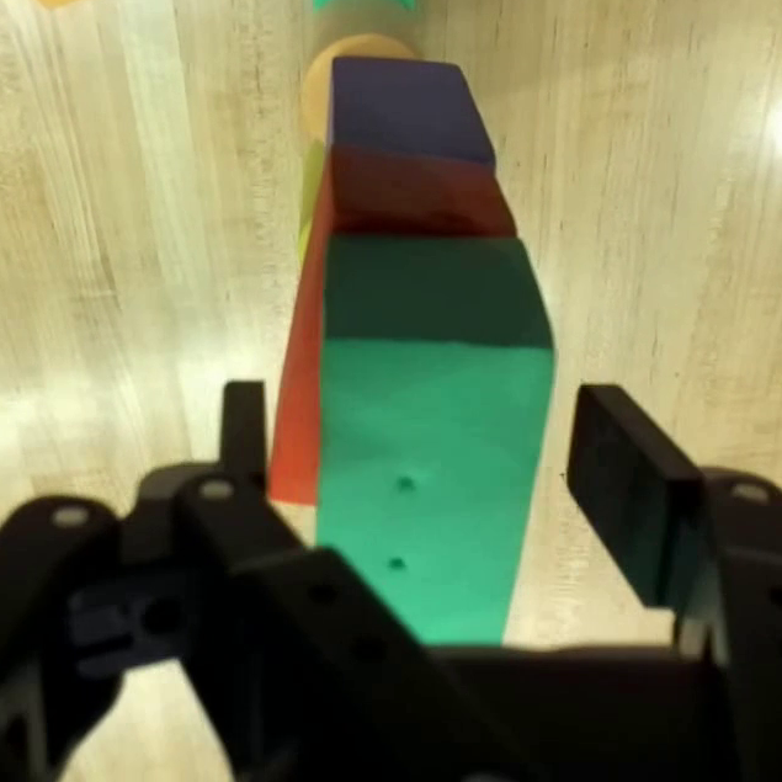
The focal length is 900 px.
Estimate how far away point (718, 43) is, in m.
0.404
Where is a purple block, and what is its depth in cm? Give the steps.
Pixel: (403, 108)
Edges: (331, 96), (480, 116)
Size in pixels = sqrt((480 - 331)^2 + (116 - 96)^2) = 150 px
Physical size: about 3.8 cm
Distance from the camera = focal length * physical size / size in pixels = 900 * 3.8 / 150 = 22.8 cm
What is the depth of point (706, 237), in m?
0.450
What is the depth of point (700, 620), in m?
0.113
